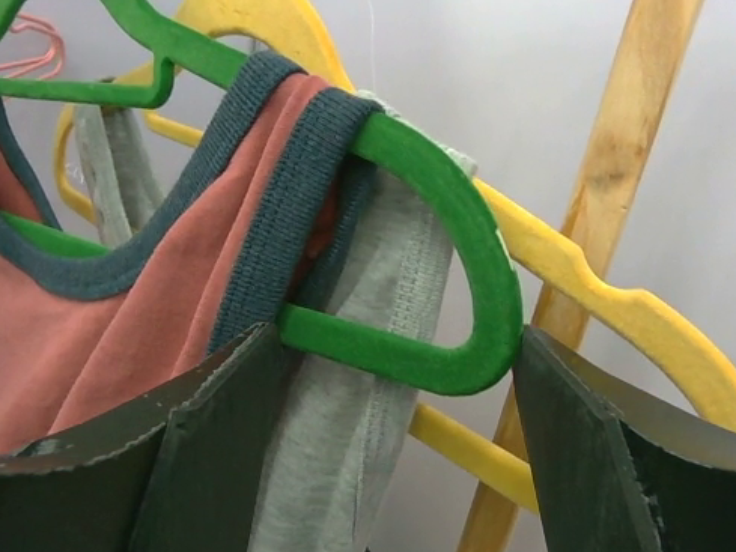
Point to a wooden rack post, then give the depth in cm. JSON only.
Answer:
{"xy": [620, 196], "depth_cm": 16.1}

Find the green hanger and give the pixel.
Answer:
(440, 196)

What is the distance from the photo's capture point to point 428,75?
1.379 ft

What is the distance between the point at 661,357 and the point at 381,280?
2.88 inches

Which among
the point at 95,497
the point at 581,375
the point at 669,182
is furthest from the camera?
the point at 669,182

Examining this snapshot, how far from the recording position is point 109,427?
8.6 cm

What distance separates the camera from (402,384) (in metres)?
0.166

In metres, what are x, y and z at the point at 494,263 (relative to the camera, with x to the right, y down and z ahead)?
(0.029, -0.003, 0.134)

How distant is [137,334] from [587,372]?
0.121 m

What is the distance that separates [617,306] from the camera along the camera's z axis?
12.7 centimetres

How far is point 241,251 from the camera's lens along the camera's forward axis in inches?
6.11

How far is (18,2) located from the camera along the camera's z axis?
245mm

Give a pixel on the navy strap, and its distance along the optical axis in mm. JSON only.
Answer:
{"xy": [274, 196], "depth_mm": 151}

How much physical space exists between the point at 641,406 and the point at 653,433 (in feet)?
0.045

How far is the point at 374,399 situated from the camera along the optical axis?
0.169m

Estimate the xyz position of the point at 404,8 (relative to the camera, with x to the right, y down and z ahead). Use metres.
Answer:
(0.027, -0.201, 0.435)

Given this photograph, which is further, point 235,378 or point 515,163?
point 515,163

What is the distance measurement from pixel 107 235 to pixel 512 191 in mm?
230

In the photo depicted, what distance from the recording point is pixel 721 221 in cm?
25.3

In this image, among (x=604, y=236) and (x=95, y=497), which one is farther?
(x=604, y=236)
